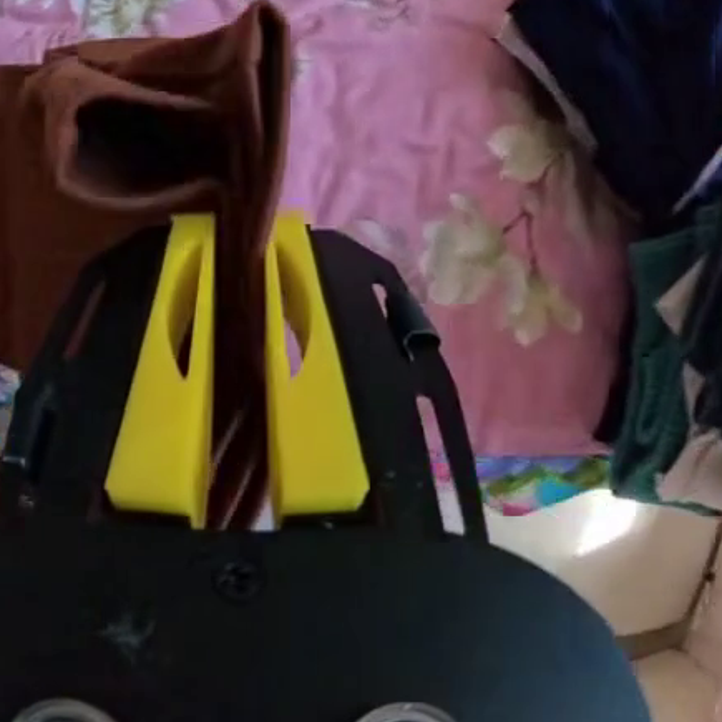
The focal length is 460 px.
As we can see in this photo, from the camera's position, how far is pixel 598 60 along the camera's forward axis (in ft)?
0.918

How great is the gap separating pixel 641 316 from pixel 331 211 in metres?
0.257

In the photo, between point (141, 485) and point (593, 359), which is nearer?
point (141, 485)

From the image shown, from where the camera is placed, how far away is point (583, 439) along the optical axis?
0.378 meters

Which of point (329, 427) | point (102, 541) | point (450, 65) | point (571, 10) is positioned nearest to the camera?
point (102, 541)

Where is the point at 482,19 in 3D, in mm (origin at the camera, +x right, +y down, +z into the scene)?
(131, -298, 346)

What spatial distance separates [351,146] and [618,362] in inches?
11.25

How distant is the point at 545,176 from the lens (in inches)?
13.96

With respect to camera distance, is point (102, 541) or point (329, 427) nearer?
point (102, 541)

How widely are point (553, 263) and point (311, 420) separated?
338 millimetres

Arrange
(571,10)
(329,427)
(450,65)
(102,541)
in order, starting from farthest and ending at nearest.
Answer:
1. (450,65)
2. (571,10)
3. (329,427)
4. (102,541)

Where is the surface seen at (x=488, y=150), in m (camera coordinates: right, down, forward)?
(0.111, -0.162, 0.347)

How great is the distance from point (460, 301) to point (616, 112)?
184 millimetres

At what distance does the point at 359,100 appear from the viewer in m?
0.331

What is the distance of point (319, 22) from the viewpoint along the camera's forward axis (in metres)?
0.324

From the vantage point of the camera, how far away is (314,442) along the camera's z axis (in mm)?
73

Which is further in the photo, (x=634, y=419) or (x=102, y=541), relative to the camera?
(x=634, y=419)

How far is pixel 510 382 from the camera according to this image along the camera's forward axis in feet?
1.186

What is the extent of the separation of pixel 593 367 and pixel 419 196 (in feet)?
0.657

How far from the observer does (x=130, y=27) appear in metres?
0.304

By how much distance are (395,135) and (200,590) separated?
0.353m

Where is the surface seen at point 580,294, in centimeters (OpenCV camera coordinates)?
(18.0, -4.3, 36.5)

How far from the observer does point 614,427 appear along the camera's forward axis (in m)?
0.368
